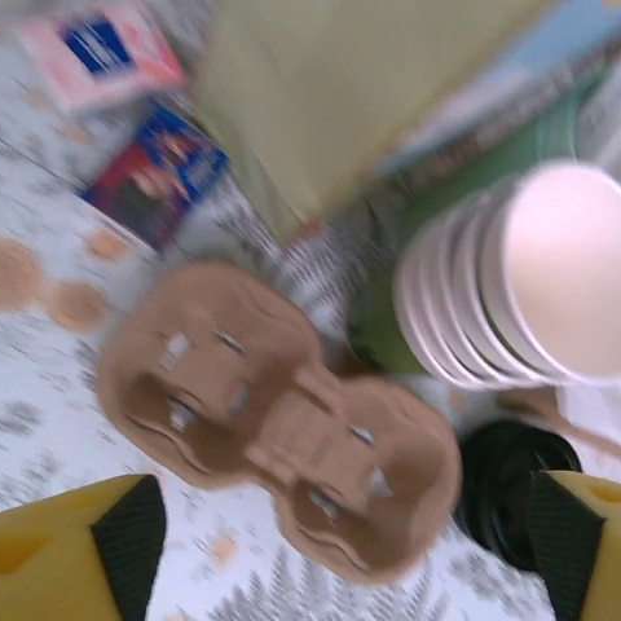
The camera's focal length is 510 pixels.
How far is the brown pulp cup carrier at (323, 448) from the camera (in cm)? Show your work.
Real span ≈ 21.2 cm
Edge pixels: (129, 318), (441, 527)
Span in pixels = √((441 − 129)² + (527 − 318)²) = 376 px
Distance from the camera = focal length × real span / span in pixels = 510 × 21.2 / 376 = 28.8 cm
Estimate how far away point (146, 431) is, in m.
0.243
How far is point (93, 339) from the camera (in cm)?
28.1
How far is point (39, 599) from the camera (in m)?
0.058
